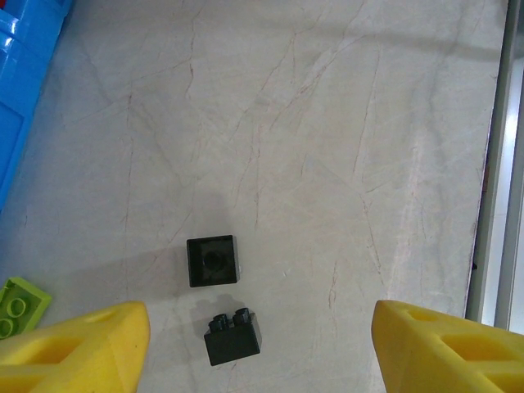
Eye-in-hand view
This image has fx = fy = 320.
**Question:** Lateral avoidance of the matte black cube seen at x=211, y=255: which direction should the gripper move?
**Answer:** right

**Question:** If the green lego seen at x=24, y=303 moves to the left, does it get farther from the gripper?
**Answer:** yep

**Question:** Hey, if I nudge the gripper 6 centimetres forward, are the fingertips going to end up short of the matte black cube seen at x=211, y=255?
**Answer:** yep

